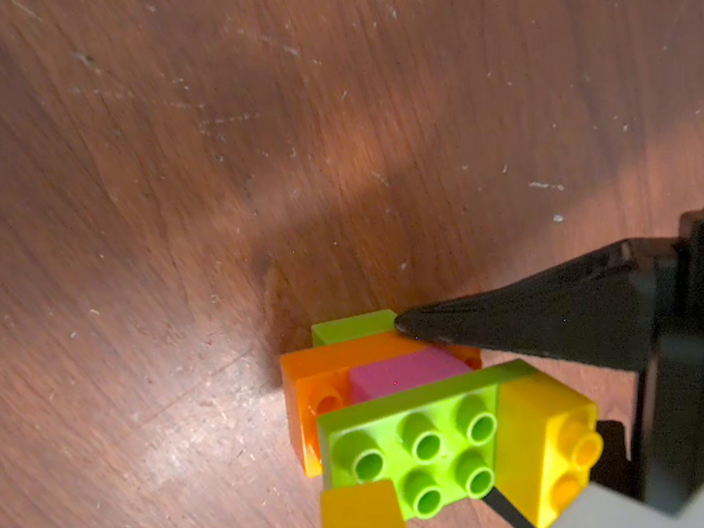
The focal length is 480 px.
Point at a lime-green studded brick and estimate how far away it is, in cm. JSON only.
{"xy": [419, 436], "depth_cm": 12.5}
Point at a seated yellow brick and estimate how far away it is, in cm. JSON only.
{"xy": [547, 415], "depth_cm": 12.4}
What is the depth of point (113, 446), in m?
0.16
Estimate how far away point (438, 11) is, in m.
0.16
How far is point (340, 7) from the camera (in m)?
0.15
